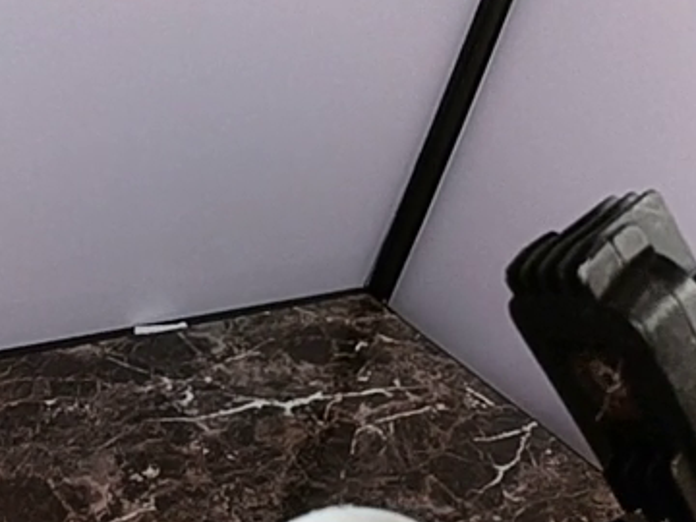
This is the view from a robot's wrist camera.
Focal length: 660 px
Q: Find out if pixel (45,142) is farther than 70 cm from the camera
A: nope
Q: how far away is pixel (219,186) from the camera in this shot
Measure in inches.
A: 27.0 in, roughly.
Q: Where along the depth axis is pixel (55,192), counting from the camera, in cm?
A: I'd say 54.5 cm.
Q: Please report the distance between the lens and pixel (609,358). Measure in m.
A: I'd say 0.093 m.
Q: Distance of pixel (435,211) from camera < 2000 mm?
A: yep
